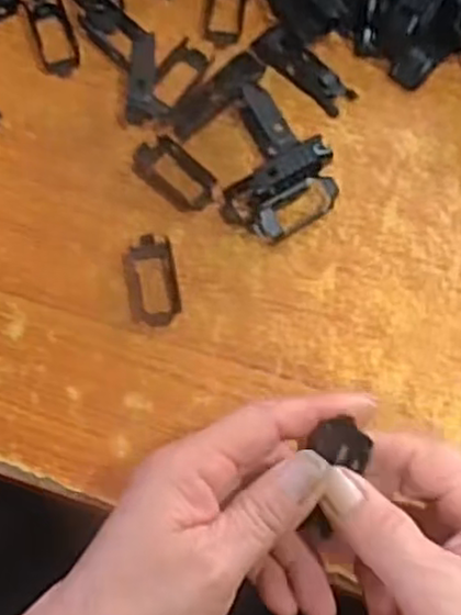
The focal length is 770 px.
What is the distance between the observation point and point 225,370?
39.1cm

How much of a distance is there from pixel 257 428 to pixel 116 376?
11.0 cm

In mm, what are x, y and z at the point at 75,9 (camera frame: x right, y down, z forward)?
(-93, -175, 469)

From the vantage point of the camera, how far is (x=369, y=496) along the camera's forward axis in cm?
28.9

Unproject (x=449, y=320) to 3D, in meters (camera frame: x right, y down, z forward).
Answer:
(0.113, 0.008, 0.412)

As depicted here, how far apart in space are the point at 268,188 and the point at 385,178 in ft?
0.238

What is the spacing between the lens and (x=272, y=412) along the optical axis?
11.86 inches

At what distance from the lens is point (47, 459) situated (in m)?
0.365

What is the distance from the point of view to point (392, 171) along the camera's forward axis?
447 millimetres

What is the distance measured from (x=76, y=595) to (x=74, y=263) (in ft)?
0.626

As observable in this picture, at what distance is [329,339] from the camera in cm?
40.1

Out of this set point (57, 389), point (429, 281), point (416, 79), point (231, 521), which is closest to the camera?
point (231, 521)

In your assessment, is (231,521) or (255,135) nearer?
(231,521)

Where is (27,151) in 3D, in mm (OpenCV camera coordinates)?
(-114, -87, 434)

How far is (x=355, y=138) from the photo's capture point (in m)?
0.452

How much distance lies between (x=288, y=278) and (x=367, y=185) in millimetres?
73

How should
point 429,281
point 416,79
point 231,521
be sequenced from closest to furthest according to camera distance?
point 231,521 → point 429,281 → point 416,79

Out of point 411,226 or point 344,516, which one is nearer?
point 344,516

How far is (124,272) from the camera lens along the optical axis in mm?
406

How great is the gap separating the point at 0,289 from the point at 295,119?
0.635 ft

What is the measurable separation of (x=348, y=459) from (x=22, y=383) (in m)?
0.168

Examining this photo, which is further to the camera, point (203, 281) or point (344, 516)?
point (203, 281)

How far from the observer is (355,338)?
1.322 ft
